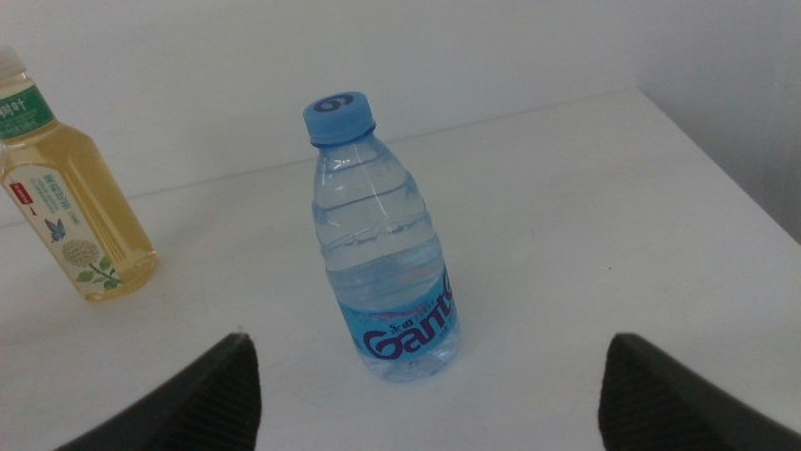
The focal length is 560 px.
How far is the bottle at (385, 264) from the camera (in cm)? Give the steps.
Real size ≈ 16.1 cm
Edges: (339, 95), (416, 377)
Size in pixels = sqrt((416 - 339)^2 + (377 - 95)^2) = 292 px
Distance = focal length * real size / size in pixels = 560 * 16.1 / 292 = 30.9 cm
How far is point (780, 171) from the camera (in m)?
0.657
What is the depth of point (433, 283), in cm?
30.2
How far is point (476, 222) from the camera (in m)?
0.459
